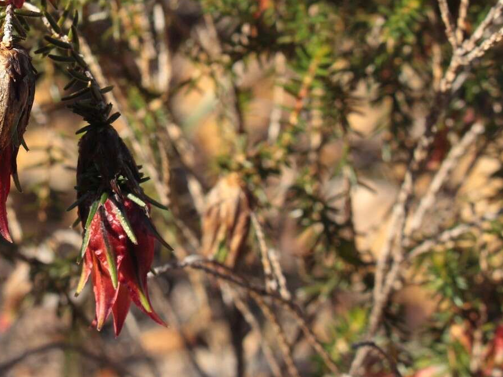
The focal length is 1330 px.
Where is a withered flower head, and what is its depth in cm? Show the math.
Location: (113, 229)
Endpoints: (101, 128), (122, 329)
Apparent span = sqrt((122 - 101)**2 + (329 - 128)**2) = 202 px
Real span ~ 2.9 cm
Distance from the camera = focal length * real span / apparent span = 1330 * 2.9 / 202 = 19.1 cm
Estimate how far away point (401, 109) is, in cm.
26.6
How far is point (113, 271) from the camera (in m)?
0.186
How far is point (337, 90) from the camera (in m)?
0.258
